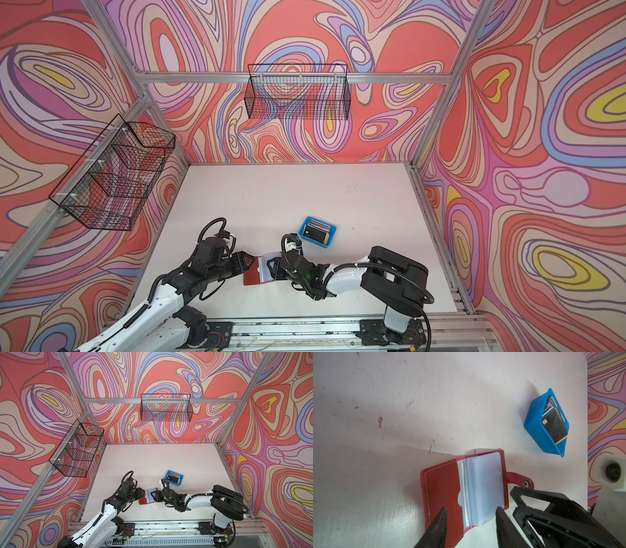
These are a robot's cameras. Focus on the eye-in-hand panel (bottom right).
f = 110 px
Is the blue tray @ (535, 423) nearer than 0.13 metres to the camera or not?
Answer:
no
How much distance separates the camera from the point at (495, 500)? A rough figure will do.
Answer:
0.19 metres
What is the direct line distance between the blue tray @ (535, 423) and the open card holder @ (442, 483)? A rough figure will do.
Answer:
0.21 metres
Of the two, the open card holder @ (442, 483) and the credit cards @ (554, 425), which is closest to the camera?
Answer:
the open card holder
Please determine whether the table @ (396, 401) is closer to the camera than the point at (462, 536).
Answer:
yes
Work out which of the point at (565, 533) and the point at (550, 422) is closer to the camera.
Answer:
the point at (565, 533)
